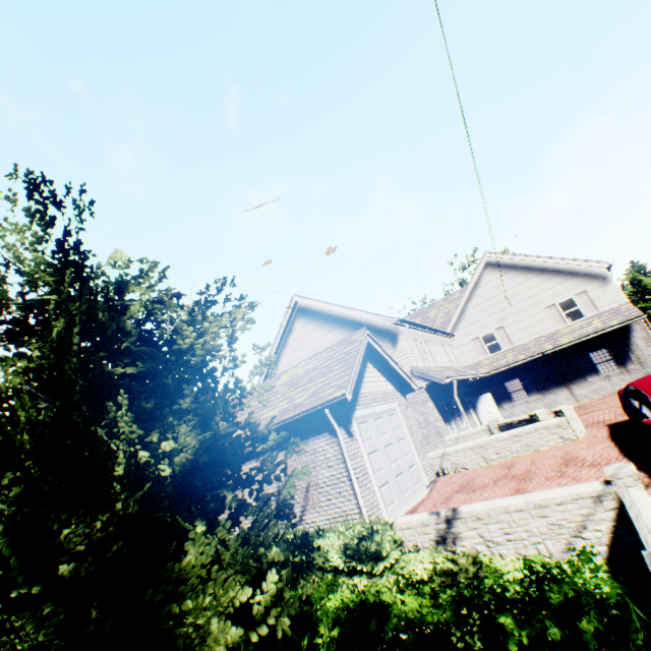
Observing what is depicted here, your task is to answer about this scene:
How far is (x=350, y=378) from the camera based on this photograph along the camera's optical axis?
374 inches

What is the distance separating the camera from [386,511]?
9.07 metres

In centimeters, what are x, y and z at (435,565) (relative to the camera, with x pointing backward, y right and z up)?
(-676, 229, -498)

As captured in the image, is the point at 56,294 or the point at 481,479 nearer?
the point at 56,294

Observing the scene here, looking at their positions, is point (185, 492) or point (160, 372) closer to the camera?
point (185, 492)

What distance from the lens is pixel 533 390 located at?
69.6 ft

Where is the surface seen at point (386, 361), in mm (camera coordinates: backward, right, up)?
(-12492, 2323, -1386)

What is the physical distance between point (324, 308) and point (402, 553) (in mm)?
13367

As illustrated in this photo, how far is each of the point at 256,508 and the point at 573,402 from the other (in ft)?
78.8

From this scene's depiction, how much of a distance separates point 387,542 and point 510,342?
19.1m

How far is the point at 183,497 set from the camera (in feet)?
8.59

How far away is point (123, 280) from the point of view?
3.36 meters

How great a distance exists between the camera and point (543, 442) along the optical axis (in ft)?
34.4

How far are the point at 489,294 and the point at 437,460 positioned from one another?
49.9 feet

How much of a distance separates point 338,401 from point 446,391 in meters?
11.3

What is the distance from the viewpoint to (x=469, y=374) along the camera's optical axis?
18516 mm

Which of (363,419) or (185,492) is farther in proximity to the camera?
(363,419)

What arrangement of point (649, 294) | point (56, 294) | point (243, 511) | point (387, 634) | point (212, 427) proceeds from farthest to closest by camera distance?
1. point (649, 294)
2. point (387, 634)
3. point (56, 294)
4. point (243, 511)
5. point (212, 427)

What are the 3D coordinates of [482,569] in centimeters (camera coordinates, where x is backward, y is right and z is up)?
(-643, 310, -481)

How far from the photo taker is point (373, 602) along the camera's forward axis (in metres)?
4.20

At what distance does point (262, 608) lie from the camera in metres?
2.14

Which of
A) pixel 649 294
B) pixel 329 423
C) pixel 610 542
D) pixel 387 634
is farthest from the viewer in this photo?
pixel 649 294

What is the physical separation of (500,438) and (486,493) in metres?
2.55
